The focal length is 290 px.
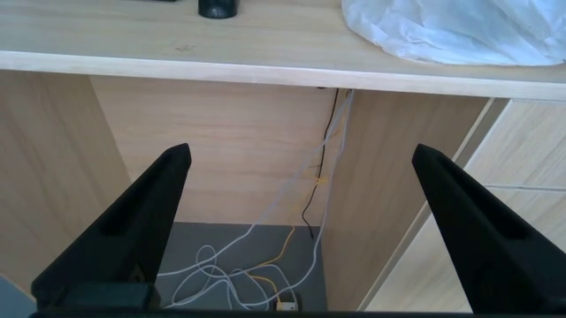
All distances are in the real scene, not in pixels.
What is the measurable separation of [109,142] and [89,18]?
2.389 ft

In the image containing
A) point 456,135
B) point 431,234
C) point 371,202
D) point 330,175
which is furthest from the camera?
point 330,175

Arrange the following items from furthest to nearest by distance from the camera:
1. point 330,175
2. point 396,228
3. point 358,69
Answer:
point 330,175 > point 396,228 > point 358,69

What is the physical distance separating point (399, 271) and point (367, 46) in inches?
18.11

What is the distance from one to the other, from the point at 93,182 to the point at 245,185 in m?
0.516

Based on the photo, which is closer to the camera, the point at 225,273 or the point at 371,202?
the point at 371,202

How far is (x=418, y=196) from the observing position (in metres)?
0.502

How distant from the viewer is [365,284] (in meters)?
0.733

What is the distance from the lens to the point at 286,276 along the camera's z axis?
118.5 cm

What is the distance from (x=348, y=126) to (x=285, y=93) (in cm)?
22.3

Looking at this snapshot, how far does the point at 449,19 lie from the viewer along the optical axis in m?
0.319

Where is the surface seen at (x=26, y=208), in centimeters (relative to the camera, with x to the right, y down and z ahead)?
(-60.4, 10.1, 68.5)

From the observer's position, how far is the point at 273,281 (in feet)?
3.849

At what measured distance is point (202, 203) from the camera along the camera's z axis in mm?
1250

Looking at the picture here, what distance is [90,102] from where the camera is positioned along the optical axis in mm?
866

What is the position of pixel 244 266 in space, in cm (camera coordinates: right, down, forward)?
(-16.1, 41.5, 120.6)

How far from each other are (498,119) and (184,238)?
1.215 meters

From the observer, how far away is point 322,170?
1.090 m

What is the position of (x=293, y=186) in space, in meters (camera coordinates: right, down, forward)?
(0.039, 0.086, 1.178)

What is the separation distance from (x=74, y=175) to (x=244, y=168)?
0.527 m

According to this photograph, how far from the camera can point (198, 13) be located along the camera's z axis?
382 millimetres

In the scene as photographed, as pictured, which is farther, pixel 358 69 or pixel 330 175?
pixel 330 175
